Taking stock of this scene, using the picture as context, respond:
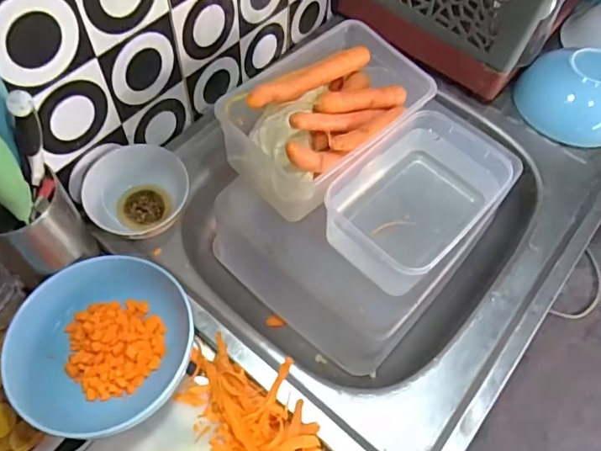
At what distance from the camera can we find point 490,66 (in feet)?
2.228

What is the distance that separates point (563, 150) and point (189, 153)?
0.522 meters

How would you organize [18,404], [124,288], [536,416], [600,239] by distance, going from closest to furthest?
[18,404] < [124,288] < [536,416] < [600,239]

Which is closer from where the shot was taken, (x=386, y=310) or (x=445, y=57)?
(x=386, y=310)

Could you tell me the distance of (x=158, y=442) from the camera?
0.506 metres

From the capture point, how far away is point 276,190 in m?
0.570

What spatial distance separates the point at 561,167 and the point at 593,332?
0.896 meters

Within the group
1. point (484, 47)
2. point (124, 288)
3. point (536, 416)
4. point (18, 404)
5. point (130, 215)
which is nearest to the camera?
point (18, 404)

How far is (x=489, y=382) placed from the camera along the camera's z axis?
21.39 inches

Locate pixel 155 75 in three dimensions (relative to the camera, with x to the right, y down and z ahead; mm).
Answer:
(-166, -172, 577)

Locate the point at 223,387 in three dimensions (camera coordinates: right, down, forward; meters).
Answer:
(-0.081, 0.169, 0.524)

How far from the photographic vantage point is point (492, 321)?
585 mm

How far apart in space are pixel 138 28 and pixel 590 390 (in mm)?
1377

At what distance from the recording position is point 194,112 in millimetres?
675

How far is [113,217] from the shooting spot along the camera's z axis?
0.579 metres

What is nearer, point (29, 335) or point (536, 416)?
point (29, 335)

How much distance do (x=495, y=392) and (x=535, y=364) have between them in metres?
0.936

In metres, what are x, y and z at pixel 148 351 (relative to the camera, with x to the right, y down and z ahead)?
(-0.158, 0.130, 0.521)

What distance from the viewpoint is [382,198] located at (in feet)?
1.952

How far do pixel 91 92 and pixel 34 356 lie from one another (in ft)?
0.879

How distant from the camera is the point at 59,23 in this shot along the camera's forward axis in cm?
44.5

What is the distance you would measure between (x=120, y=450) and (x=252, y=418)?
13.5 centimetres

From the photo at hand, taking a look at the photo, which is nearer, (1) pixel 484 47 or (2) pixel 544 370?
(1) pixel 484 47
